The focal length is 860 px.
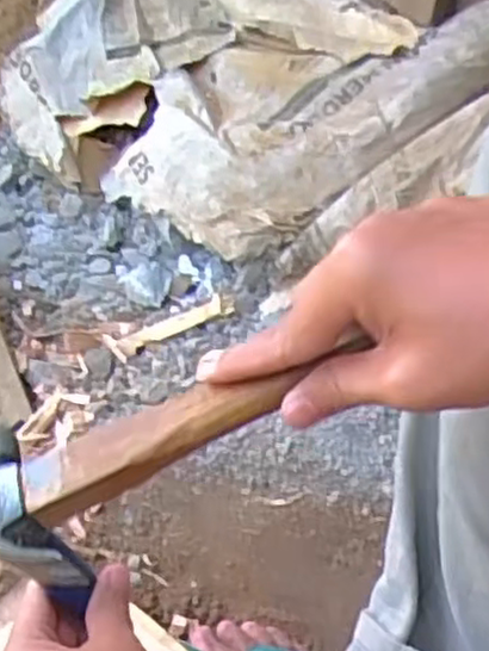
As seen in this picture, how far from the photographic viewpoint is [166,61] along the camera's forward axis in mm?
1070

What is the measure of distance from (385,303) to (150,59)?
833 millimetres

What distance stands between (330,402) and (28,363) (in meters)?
0.594

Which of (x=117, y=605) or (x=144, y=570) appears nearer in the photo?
(x=117, y=605)

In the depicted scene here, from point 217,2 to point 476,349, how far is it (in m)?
0.927

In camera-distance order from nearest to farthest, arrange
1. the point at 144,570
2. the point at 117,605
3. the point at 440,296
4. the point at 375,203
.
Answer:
the point at 440,296, the point at 117,605, the point at 144,570, the point at 375,203

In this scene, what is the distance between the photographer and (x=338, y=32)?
1.022 m

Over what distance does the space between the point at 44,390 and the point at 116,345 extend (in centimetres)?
10.7

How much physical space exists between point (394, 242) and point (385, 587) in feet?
0.968

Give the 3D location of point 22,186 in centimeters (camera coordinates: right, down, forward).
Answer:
(-29.9, -18.6, 115.6)

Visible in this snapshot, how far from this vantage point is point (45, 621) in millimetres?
409

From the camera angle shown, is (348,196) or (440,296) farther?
(348,196)

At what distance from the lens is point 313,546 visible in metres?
0.740

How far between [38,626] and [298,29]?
0.813 meters

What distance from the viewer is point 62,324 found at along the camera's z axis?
0.981 m

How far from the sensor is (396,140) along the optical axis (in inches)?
35.96

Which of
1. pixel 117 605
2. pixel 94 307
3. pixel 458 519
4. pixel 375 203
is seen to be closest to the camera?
pixel 117 605

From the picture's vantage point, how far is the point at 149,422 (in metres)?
0.377

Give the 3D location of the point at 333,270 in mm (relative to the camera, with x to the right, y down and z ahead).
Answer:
(33, -20, 326)

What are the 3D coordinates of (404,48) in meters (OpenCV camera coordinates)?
(0.167, -0.290, 0.962)

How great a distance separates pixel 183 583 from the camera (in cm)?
70.9

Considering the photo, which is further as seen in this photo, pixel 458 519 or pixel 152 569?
pixel 152 569

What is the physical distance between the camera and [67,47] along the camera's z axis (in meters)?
1.127
